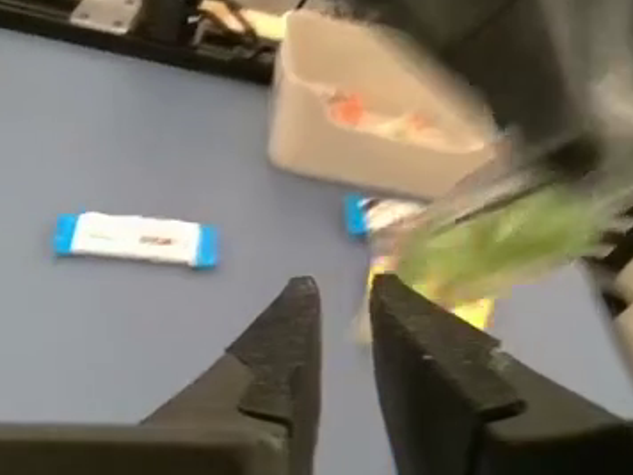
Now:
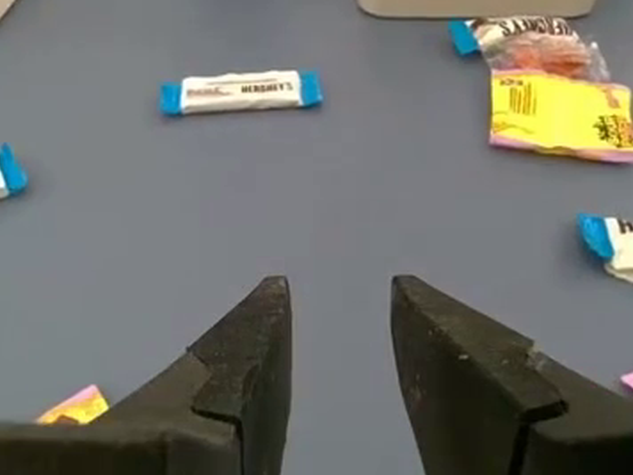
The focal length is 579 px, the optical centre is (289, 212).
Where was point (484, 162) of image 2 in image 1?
[348, 358]
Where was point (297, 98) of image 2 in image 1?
[191, 259]
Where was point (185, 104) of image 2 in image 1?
[78, 246]
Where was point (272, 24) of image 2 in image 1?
[184, 157]
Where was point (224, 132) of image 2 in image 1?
[113, 283]
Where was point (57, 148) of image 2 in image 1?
out of view
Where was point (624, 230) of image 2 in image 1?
hidden
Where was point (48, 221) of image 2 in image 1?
out of view
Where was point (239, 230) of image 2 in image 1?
[106, 406]
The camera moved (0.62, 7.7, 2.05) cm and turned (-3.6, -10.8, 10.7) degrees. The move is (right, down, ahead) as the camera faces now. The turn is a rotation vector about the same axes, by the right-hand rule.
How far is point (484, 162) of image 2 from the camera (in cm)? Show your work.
In image 1: (348, 358)
Lens distortion: small
With the camera's turn undone = (348, 358) rotated by (3.6, 10.8, -10.7) degrees = (484, 301)
Parallax in y = 301 − 162 = 139 px
Pixels from centre = 301 − 212 = 89 px
Depth = (focal length × move down − pixels from centre × move ahead) ÷ parallax = (579 × 7.7 − 89 × 2.05) ÷ 139 = (4458.3 − 182.45) ÷ 139 = 4275.85 ÷ 139 = 30.8 cm
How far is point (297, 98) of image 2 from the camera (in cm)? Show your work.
In image 1: (191, 259)
Lens distortion: small
With the camera's turn undone = (191, 259) rotated by (3.6, 10.8, -10.7) degrees = (307, 229)
Parallax in y = 229 − 98 = 131 px
Pixels from centre = 229 − 212 = 17 px
Depth = (focal length × move down − pixels from centre × move ahead) ÷ parallax = (579 × 7.7 − 17 × 2.05) ÷ 131 = (4458.3 − 34.85) ÷ 131 = 4423.45 ÷ 131 = 33.8 cm
